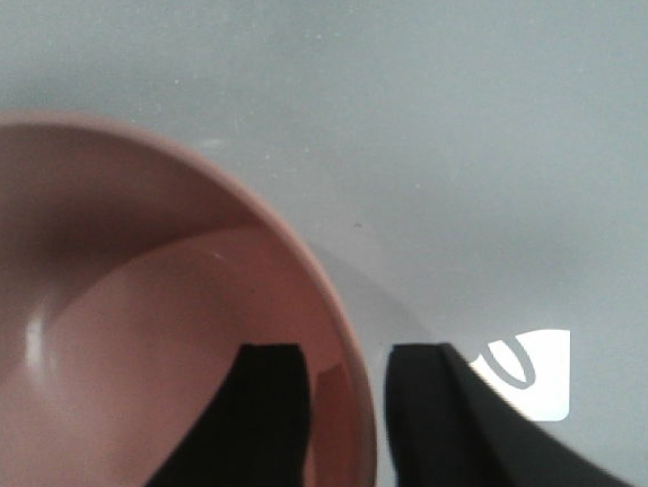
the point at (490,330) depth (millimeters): 166
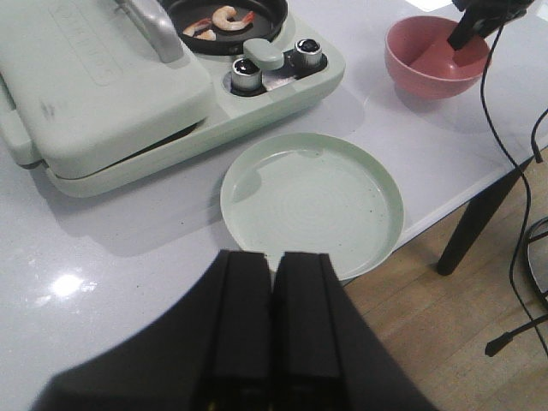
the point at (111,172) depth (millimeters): 384
